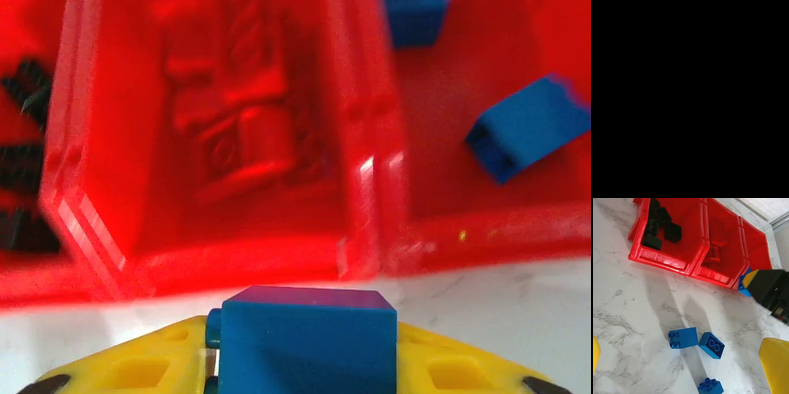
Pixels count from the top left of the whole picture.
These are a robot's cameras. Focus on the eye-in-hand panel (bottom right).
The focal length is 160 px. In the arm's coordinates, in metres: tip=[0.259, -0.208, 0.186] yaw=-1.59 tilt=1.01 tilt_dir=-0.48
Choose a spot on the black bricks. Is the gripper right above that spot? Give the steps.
Black bricks: pixel (660, 226)
Spot straight below the gripper: (610, 348)
Error right in the image ≈ 0.058 m
Error up in the image ≈ 0.238 m
Image right, in the arm's axes = (cos(yaw), sin(yaw)) = (cos(-1.59), sin(-1.59)) = (-0.019, -1.000)
Image up, in the arm's axes = (-sin(yaw), cos(yaw)) = (1.000, -0.019)
Move = error right · image right + error up · image up = 0.058 · (-0.019, -1.000) + 0.238 · (1.000, -0.019) = (0.237, -0.063) m
Goal = tip + move = (0.259, -0.208) + (0.237, -0.063) = (0.496, -0.271) m
Distance to move = √(0.237² + (-0.063)²) = 0.245 m
Lined up (within 0.02 m)? 0.245 ≥ 0.02, so no
